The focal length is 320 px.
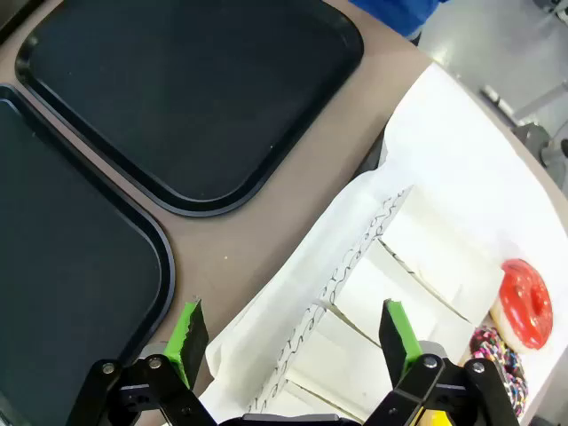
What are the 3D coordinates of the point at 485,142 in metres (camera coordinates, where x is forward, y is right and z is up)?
(0.216, 0.163, 0.064)

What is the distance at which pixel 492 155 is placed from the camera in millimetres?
216

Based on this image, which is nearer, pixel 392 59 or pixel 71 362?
pixel 71 362

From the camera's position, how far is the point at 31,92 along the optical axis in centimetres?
19.6

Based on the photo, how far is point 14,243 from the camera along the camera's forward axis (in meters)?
0.176

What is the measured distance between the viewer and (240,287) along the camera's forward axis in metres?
0.198

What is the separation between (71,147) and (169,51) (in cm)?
10.1

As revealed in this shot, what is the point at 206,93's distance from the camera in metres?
0.207

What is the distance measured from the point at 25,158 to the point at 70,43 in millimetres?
112

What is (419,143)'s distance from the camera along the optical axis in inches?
8.15

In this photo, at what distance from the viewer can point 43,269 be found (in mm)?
177

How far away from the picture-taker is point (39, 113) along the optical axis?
197 mm

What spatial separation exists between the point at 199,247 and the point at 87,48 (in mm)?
196

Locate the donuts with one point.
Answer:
[524, 303]

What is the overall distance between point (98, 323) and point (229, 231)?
0.346 feet

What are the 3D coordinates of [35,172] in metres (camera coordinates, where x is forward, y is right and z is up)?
(0.188, -0.179, 0.037)
